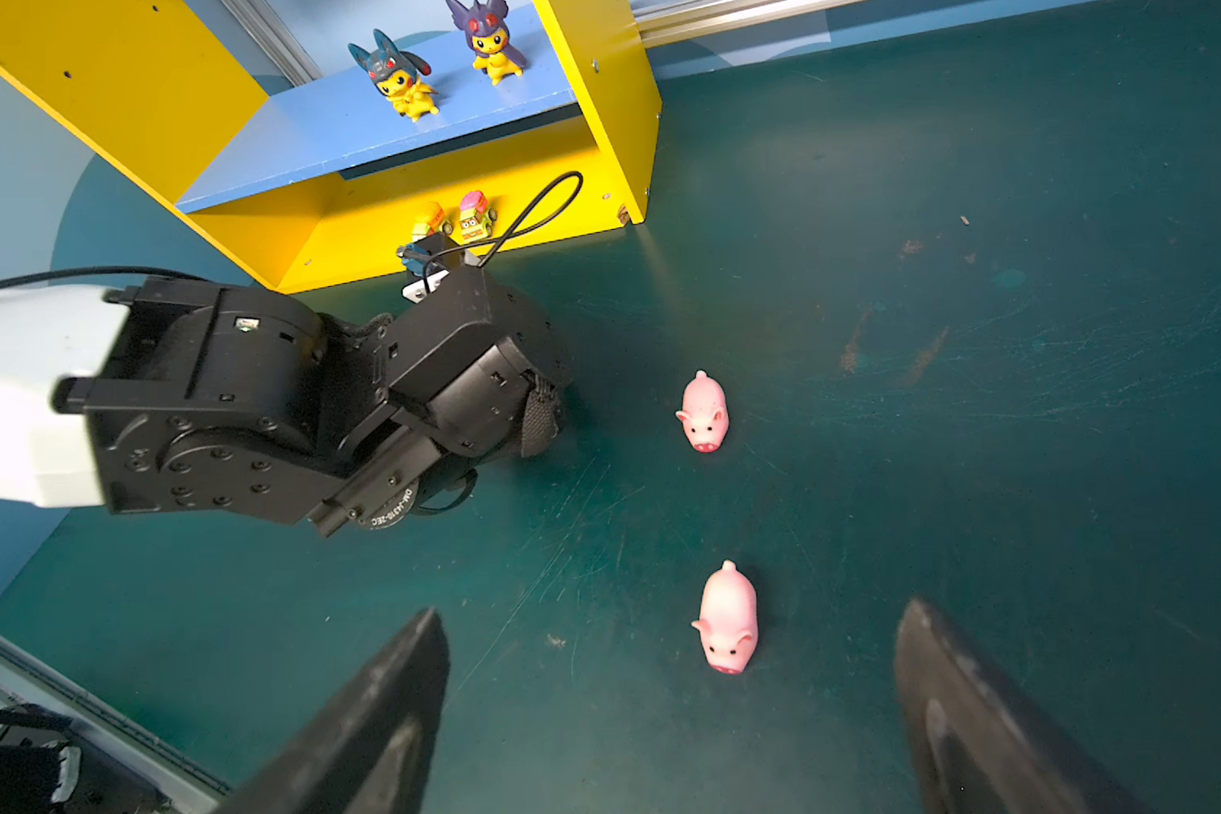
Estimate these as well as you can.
Looking at the small pink soft-plastic pig seen at (x=730, y=623), how wide is it? Use a full sentence.
Answer:
The breadth of the small pink soft-plastic pig seen at (x=730, y=623) is about 3.1 cm.
How far away does the small pink soft-plastic pig seen at (x=730, y=623) sit from the point where this was shot? Use a full sentence.
Answer:
Measured from the camera, the small pink soft-plastic pig seen at (x=730, y=623) is 28.9 cm away.
What's the range from the camera to the blue board seen at (x=323, y=128)? Use a full sentence.
Answer:
Relative to the camera, the blue board seen at (x=323, y=128) sits at a depth of 57.6 cm.
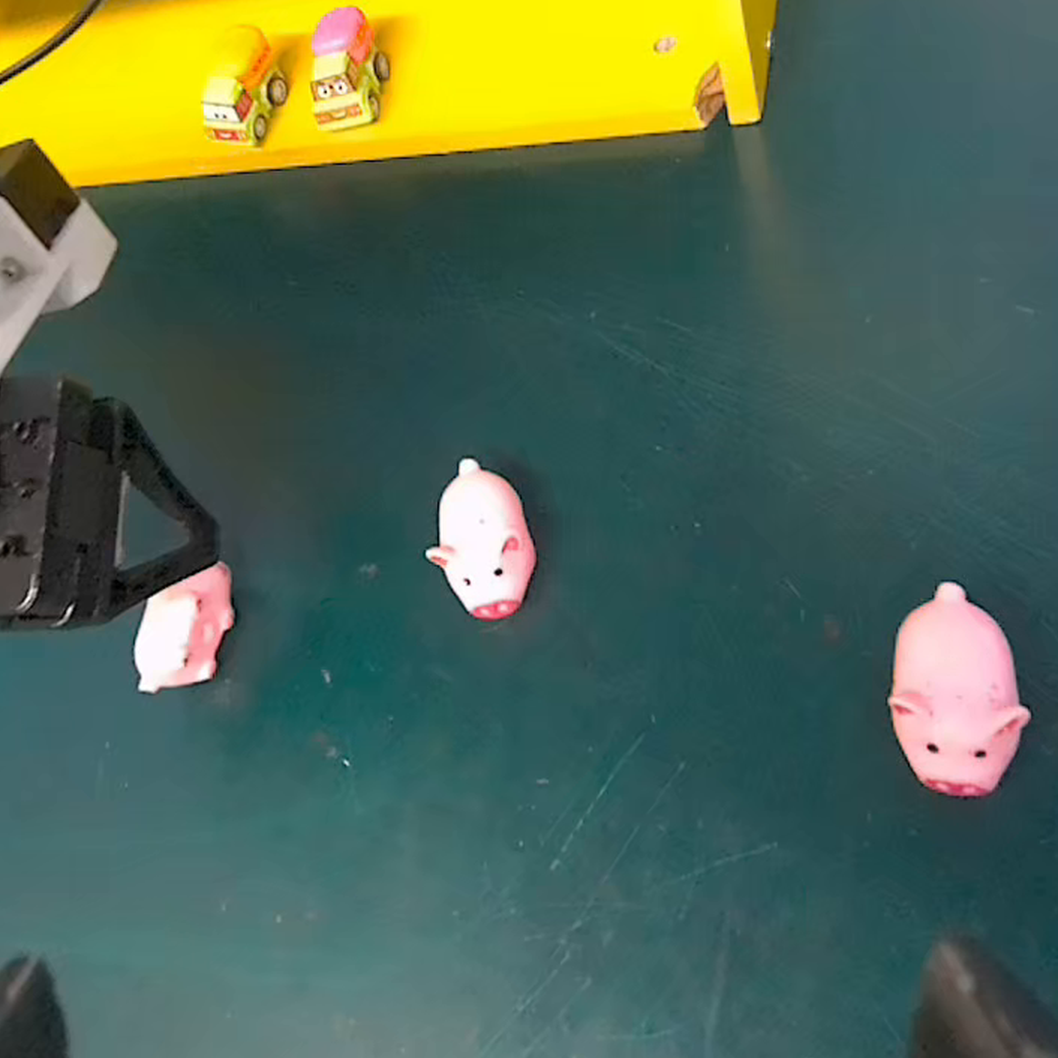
How far away does the small pink soft-plastic pig seen at (x=956, y=705) sit from the point where this was shot? Use a full sentence.
Answer:
Measured from the camera, the small pink soft-plastic pig seen at (x=956, y=705) is 27.1 cm away.
